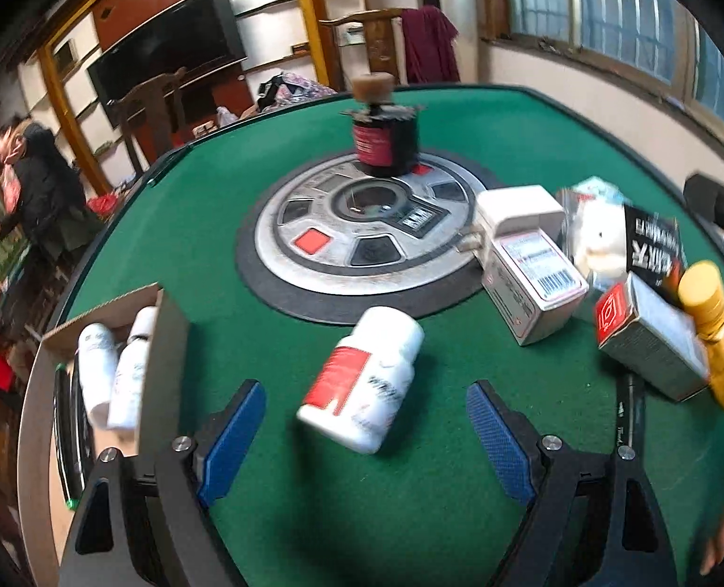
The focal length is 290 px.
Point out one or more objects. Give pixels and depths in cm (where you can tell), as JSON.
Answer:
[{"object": "red label", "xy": [337, 379], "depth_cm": 10.3}, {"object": "cardboard box", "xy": [109, 311]}]

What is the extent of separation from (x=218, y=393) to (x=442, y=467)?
121 mm

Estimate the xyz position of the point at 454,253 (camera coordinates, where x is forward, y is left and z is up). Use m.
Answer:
(0.174, -0.058, 0.026)

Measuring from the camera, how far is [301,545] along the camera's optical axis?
0.286 ft

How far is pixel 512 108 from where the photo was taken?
369 millimetres

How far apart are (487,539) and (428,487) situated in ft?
0.122

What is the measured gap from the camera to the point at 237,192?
27.8cm

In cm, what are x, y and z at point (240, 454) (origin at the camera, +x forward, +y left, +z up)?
(8.0, 4.1, -5.3)

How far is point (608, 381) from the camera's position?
0.106m

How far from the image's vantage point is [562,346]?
12.5 centimetres

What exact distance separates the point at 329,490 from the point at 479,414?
7.1cm

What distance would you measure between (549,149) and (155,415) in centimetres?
43.1

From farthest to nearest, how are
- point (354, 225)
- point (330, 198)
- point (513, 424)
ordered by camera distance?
point (330, 198) > point (354, 225) > point (513, 424)

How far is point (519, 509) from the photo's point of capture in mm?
83

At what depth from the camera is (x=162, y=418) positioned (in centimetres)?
11.3

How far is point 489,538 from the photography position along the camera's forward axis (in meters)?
0.078

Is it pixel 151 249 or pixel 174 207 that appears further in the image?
pixel 174 207

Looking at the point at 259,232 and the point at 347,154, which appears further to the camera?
the point at 347,154
